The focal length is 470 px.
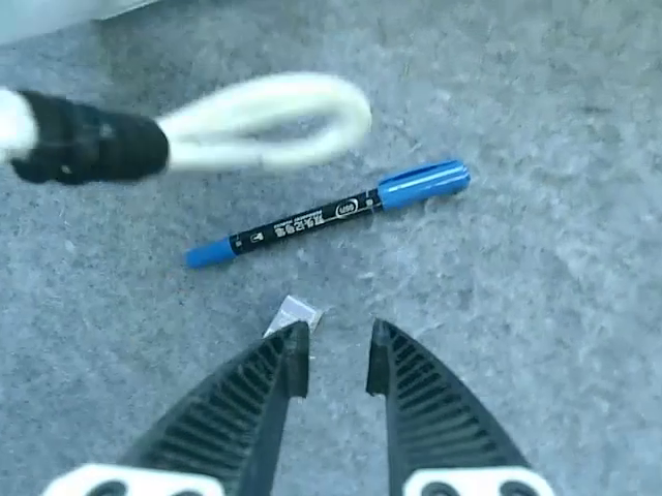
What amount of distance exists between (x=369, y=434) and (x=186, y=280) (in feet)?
0.387

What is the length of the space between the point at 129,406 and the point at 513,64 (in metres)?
0.252

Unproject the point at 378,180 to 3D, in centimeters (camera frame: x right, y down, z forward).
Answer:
(1.7, -3.3, 22.5)

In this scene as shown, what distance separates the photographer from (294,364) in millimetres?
115

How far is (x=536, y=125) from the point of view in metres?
0.213

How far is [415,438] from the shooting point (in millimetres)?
86

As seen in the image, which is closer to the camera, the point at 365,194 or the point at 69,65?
the point at 365,194

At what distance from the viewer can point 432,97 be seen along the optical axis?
0.225 metres

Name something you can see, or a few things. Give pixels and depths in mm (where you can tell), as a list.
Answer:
- carpet (538, 311): 203 mm
- small white block (293, 313)

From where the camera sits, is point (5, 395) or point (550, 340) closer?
point (550, 340)

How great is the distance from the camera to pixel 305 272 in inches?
8.94

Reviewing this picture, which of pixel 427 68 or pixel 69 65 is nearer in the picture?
pixel 427 68

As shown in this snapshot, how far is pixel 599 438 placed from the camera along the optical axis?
7.54 inches

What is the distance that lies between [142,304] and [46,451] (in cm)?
9.3

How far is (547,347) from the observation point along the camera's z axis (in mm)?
200

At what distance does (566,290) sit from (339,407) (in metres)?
0.113

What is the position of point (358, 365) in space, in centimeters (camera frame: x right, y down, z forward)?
(0.7, 5.4, 21.6)

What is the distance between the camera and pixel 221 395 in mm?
96
